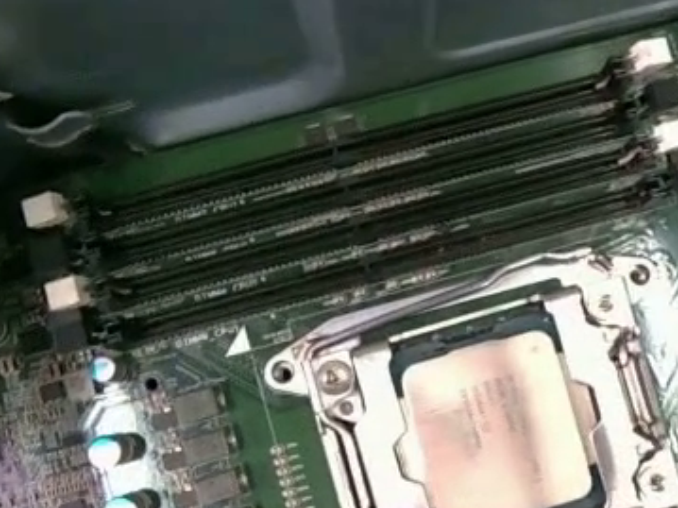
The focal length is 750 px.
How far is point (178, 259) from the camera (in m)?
0.186
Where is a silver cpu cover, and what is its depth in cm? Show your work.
Pixel: (491, 431)
Endpoints: (333, 474), (654, 384)
Size in the image = √((654 - 333)² + (474 - 384)²) = 333 px
True size ≈ 8.3 cm
Distance from the camera = focal length × true size / size in the image = 750 × 8.3 / 333 = 18.7 cm
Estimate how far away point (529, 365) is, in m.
0.183
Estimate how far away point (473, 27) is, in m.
0.176
